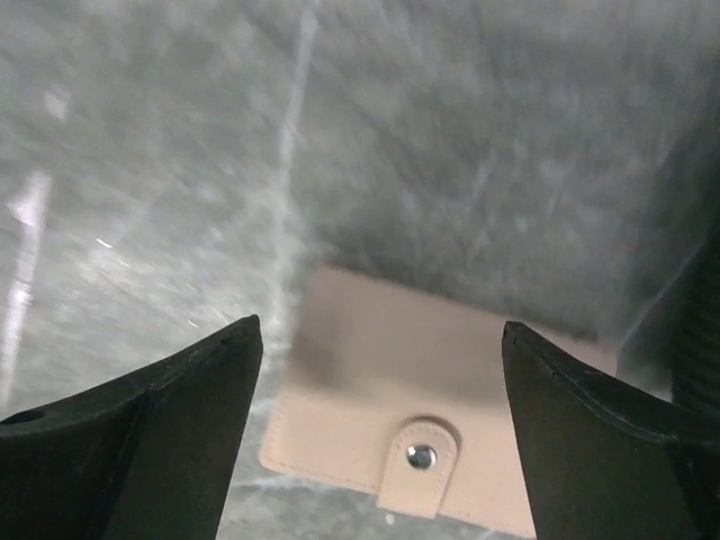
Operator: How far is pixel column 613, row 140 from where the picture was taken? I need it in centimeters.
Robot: I'd say 14.9 cm.
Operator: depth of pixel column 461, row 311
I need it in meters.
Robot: It's 0.161 m away.
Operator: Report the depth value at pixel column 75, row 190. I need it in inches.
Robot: Looks like 6.9 in.
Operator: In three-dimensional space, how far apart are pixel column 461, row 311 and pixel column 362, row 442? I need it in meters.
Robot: About 0.056 m apart.
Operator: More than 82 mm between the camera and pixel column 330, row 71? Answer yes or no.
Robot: Yes
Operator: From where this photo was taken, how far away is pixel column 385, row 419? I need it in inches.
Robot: Somewhere near 6.4 in.
